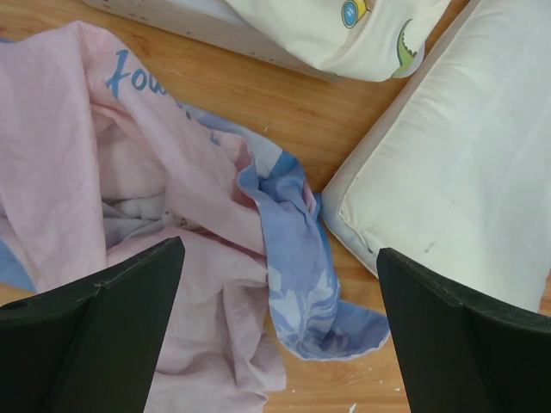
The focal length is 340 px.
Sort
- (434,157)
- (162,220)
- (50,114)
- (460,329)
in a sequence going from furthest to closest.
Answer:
(434,157), (162,220), (50,114), (460,329)

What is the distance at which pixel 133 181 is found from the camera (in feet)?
0.956

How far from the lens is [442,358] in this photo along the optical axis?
8.9cm

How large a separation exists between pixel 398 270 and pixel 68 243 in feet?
0.721

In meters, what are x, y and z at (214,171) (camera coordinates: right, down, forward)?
(-0.051, -0.030, 0.262)

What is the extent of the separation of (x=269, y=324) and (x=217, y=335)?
0.185 feet

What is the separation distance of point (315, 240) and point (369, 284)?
0.141m

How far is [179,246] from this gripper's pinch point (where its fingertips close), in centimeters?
4.4

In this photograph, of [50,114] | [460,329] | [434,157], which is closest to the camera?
[460,329]

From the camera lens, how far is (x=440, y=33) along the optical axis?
47.7 cm

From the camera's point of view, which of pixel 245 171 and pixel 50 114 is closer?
pixel 50 114

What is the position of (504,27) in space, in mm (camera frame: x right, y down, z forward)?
(274, -223, 405)

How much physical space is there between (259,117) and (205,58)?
0.082 m

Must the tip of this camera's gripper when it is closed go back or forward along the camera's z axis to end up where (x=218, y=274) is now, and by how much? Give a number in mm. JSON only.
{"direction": "forward", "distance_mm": 113}

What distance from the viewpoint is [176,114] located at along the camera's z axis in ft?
0.846

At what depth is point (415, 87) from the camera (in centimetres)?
37.3

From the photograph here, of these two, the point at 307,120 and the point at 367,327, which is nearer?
the point at 367,327

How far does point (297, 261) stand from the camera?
273 mm

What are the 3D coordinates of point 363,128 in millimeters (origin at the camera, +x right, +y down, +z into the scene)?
(102, -99, 412)

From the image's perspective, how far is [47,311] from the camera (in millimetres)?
67

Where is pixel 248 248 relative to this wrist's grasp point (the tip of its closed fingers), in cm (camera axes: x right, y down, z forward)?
(-2.5, 1.2, 11.9)

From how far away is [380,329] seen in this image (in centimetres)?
30.8

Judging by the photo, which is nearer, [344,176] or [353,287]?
[344,176]

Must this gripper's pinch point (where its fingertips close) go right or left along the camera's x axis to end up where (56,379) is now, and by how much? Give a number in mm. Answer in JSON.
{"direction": "left", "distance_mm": 46}

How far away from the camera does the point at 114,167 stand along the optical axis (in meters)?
0.285

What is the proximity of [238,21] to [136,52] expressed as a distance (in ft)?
0.407

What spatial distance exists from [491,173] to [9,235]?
0.451 metres
